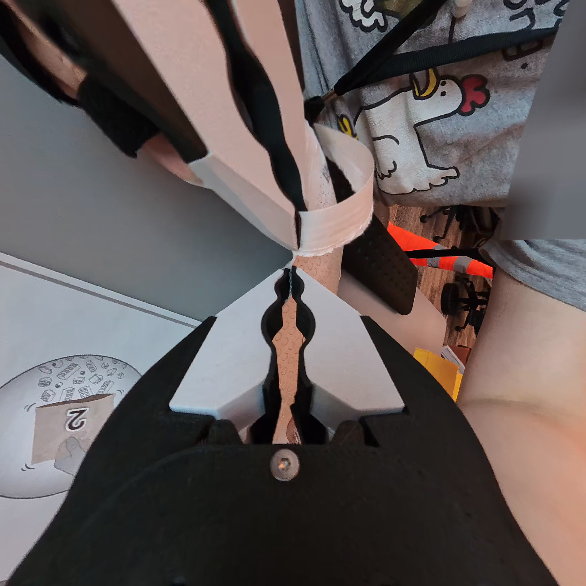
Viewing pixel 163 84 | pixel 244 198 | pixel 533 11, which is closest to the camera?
pixel 163 84

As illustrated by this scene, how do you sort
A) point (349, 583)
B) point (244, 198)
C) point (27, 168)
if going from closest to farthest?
point (349, 583), point (244, 198), point (27, 168)

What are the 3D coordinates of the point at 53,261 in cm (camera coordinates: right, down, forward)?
(-14.5, -1.9, 15.0)

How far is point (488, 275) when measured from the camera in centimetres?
115.8

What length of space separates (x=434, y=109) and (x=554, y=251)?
0.163m

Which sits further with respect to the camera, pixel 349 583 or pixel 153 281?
pixel 153 281

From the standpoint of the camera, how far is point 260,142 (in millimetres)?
92

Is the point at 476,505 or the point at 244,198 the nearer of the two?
the point at 476,505

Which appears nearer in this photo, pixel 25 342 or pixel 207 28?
pixel 207 28

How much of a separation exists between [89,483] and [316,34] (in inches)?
13.36

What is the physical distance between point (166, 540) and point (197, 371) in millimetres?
38

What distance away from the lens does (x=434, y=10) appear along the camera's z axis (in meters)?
0.185

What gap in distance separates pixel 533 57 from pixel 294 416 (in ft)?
1.155

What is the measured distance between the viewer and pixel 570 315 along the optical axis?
20.3 centimetres

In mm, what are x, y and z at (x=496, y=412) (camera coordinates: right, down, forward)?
(167, 98, 204)

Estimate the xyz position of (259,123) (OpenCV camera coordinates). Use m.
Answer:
(-0.014, -0.070, 0.102)

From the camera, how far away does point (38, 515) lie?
0.153 metres

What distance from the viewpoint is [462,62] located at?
0.204 meters

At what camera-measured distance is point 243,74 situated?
9.2 centimetres

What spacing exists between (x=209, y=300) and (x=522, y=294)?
0.285 metres

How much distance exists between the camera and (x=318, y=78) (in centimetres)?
25.7

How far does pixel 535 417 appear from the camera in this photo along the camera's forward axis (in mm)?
192

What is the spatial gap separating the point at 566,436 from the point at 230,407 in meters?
0.255
